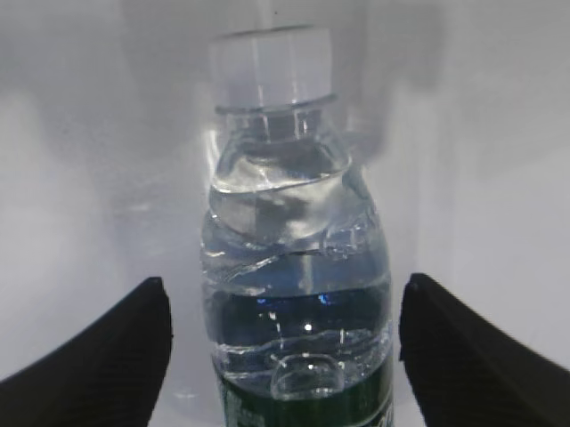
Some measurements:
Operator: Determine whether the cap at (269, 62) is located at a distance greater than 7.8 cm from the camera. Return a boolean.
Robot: true
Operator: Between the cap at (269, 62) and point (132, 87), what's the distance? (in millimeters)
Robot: ~46 mm
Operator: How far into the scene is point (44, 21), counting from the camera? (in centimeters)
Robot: It's about 13.5 cm away.
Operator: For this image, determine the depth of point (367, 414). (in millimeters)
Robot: Somewhere near 129 mm.
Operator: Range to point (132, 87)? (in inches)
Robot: 5.7 in or so.
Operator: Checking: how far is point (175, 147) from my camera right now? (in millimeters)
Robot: I'd say 152 mm.
